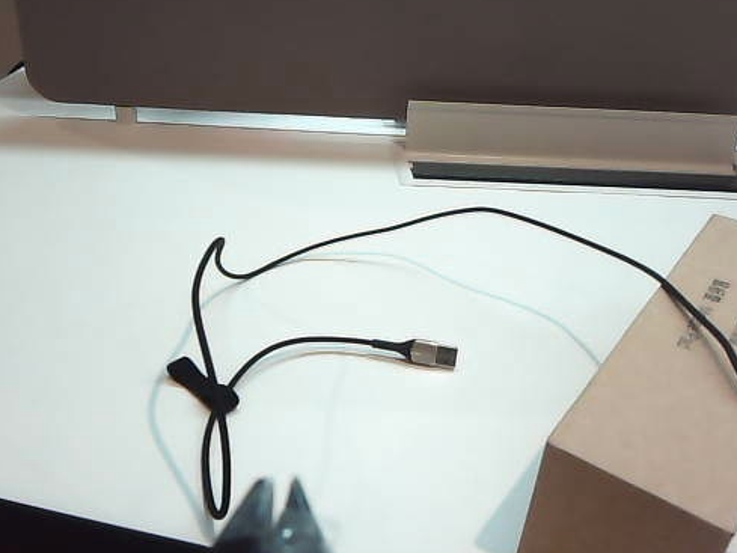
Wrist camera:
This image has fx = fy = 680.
If I flick the box near (650, 460) sideways toward whichever left-or-right border of the image is farthest, does it go left or right?
=> Left
Dragging the box near (650, 460) to the left in the image: away from the centre or toward the centre?
=> Toward the centre
